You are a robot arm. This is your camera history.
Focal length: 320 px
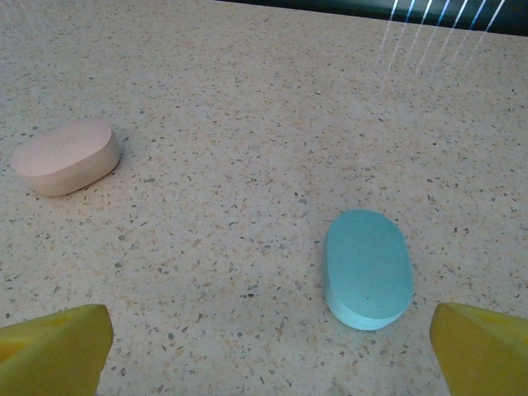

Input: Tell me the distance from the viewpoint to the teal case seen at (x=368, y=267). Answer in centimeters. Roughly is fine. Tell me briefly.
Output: 15 cm, roughly.
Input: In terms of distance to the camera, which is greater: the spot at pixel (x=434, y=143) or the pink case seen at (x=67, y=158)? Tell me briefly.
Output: My answer is the spot at pixel (x=434, y=143).
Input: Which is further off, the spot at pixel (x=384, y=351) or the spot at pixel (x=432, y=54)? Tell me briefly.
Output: The spot at pixel (x=432, y=54) is more distant.
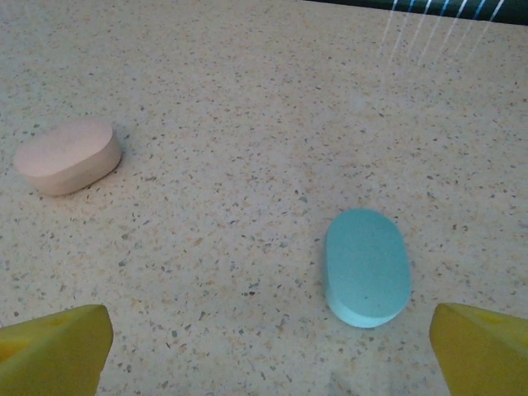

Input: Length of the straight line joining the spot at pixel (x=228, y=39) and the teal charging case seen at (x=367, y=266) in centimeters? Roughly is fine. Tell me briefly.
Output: Roughly 27 cm in a straight line.
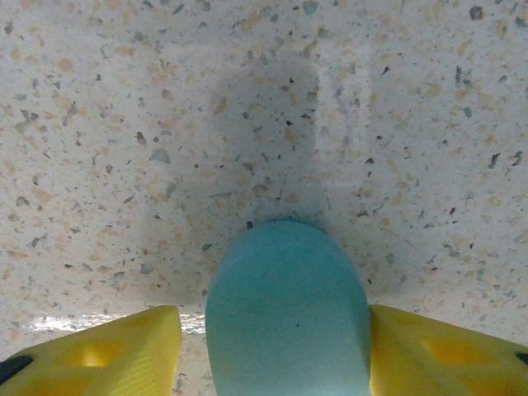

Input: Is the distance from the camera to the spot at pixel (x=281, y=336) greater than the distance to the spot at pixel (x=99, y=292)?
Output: no
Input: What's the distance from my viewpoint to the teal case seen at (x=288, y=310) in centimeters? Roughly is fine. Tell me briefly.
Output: The depth is 7 cm.
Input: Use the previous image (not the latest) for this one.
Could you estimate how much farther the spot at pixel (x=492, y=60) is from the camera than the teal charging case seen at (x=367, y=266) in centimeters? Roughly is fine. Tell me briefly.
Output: It's 15 cm farther away.
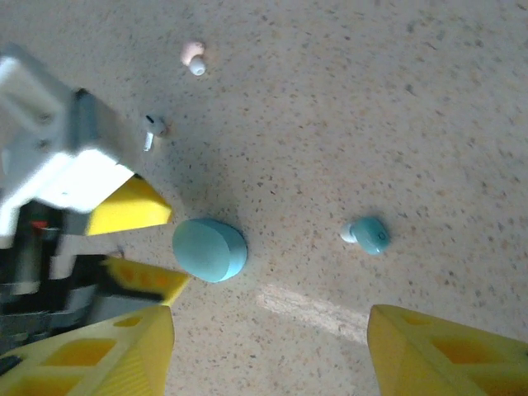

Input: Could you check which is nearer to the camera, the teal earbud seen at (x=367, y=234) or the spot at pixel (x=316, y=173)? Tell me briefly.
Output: The teal earbud seen at (x=367, y=234) is closest.
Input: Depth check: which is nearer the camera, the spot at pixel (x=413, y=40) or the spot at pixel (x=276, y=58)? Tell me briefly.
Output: the spot at pixel (x=413, y=40)
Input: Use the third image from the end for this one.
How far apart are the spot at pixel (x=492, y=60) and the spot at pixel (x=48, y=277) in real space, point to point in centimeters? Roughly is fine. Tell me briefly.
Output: Best guess: 40 cm.
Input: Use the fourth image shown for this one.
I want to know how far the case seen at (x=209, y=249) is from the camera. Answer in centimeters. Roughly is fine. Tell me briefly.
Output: About 23 cm.
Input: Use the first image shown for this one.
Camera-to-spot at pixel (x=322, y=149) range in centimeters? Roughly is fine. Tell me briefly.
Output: 23 cm or so.
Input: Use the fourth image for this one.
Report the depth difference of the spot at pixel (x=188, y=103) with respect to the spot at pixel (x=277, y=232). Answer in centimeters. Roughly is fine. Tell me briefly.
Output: About 4 cm further away.
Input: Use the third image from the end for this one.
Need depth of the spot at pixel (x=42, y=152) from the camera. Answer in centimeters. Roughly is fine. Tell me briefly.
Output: I'd say 19 cm.
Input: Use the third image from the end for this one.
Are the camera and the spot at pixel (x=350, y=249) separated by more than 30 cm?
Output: no
